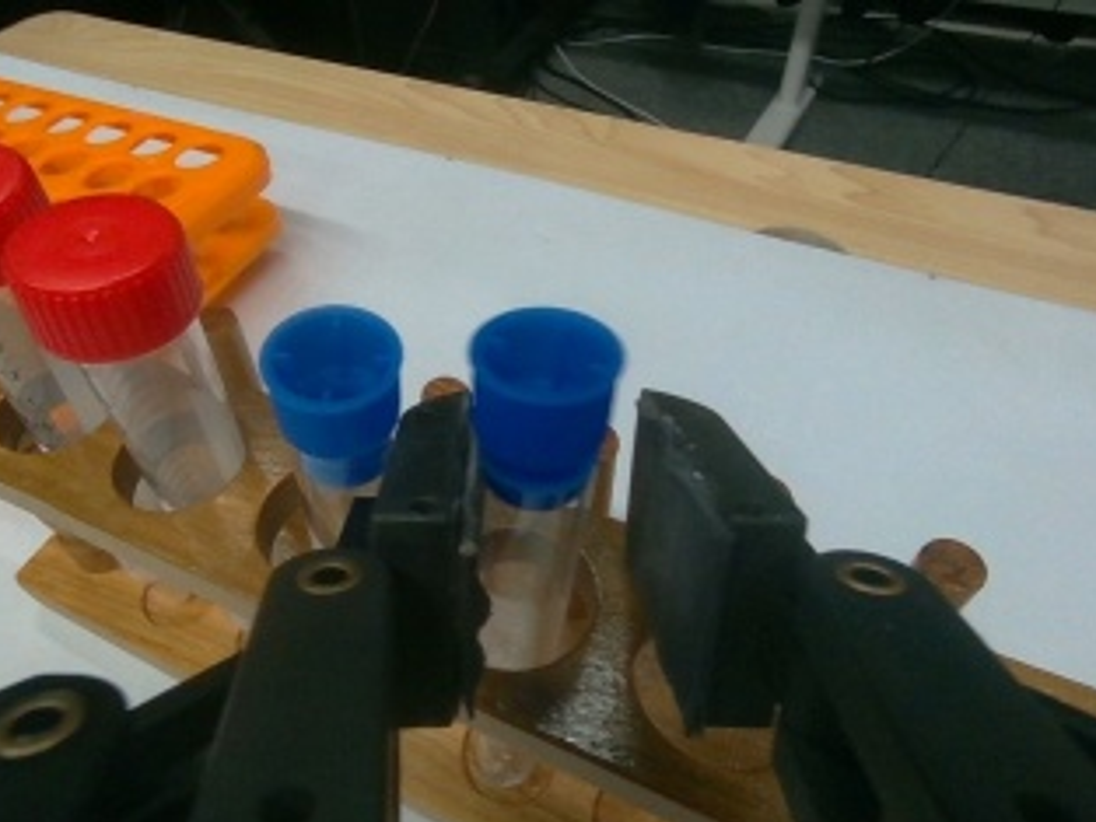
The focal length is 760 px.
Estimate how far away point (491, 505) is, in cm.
7.9
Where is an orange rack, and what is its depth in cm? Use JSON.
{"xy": [96, 148], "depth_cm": 27.3}
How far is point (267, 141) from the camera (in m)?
0.363
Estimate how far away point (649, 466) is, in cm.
8.7
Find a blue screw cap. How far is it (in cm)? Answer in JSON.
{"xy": [544, 351], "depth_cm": 7.5}
